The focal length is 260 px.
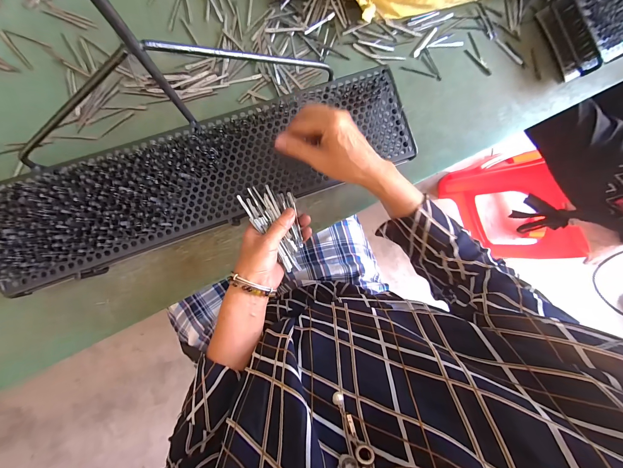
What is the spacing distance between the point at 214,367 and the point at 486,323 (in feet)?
0.996

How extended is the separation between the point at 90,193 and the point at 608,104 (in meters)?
1.110

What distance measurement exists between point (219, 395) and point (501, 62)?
73.0cm

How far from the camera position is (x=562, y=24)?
49.1 centimetres

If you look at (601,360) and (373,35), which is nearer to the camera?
(601,360)

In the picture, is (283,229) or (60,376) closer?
(283,229)

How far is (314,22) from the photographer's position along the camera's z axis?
453mm

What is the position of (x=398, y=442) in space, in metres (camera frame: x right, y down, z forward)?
(0.065, 0.154, 0.194)

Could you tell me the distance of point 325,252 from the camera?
20.49 inches

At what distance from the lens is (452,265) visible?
336 millimetres

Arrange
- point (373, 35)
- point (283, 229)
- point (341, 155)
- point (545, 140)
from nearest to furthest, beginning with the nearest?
1. point (341, 155)
2. point (283, 229)
3. point (373, 35)
4. point (545, 140)

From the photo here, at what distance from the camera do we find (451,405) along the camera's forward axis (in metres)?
0.203

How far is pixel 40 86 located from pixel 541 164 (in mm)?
1107

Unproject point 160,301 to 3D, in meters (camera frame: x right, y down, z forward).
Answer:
(-0.250, 0.111, 0.433)

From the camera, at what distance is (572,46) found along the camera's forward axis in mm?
492

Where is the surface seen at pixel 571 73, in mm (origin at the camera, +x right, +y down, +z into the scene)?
(510, -314, 514)

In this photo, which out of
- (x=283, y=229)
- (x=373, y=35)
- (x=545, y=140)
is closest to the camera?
(x=283, y=229)

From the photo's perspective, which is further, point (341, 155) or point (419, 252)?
point (419, 252)

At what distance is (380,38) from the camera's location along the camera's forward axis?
47.1cm

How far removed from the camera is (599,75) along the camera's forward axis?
52.5 centimetres

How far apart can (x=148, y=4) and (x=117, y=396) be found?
4.154 feet

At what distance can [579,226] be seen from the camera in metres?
0.712

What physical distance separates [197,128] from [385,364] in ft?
1.250
